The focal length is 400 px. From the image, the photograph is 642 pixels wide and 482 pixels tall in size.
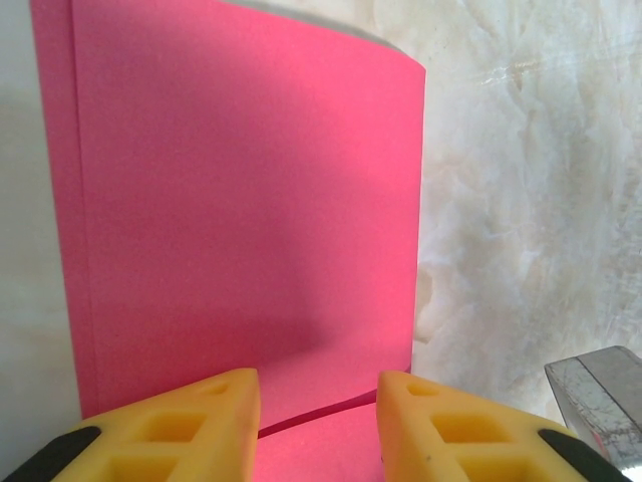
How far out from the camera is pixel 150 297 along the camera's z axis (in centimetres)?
7.7

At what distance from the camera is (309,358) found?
0.346ft

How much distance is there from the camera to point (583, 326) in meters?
0.259

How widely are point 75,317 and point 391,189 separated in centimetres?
8.6

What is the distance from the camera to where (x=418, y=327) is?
0.450 ft

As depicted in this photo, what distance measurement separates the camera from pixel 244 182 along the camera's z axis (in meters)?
0.086

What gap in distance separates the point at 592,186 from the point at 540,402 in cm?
13.1

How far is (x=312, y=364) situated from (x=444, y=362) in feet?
0.225

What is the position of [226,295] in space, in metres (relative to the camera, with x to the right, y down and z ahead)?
(-0.019, 0.011, 0.087)

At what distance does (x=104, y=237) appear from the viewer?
0.070 m

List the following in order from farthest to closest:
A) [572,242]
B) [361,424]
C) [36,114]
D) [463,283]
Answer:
[572,242] → [463,283] → [361,424] → [36,114]

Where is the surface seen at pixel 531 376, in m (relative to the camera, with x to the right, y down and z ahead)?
(0.116, 0.071, 0.210)

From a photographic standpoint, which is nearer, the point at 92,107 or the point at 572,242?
the point at 92,107

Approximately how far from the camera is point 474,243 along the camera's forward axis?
0.154 metres

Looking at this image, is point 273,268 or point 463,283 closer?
point 273,268

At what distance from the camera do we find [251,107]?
0.085 meters

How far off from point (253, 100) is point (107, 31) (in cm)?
2.9

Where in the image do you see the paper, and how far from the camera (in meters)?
[241,201], 0.086 meters
